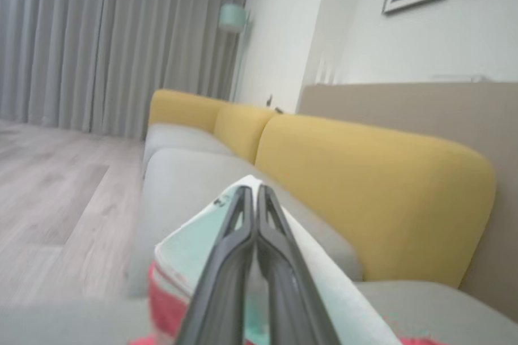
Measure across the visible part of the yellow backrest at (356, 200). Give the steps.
Actual size ≈ 70.6 cm
Edge pixels: (284, 187), (485, 224)
Apparent size = √((485 - 284)² + (224 - 187)²) = 204 px
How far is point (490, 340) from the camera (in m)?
0.42
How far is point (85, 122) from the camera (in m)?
3.09
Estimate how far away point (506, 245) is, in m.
0.73
